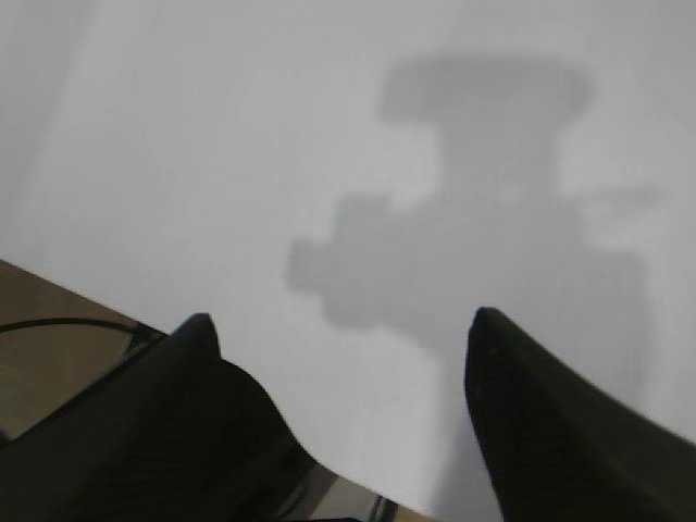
Could you estimate how far the spot at 476,54 is from the camera?
About 20.9 centimetres.

does the camera sit more than 47 centimetres from the spot at 162,27
Reply YES or NO.
NO.

Relative to the camera, is the spot at 148,143 farther off than the spot at 611,320? Reply YES or NO.
YES.

what is distance of the spot at 509,291 to the camera
About 20.9 centimetres.

How far into the scene is the spot at 262,314, counting from the camera?
About 23.4 centimetres.

From this vantage point, how far off is the spot at 321,249?
About 22.7 centimetres.

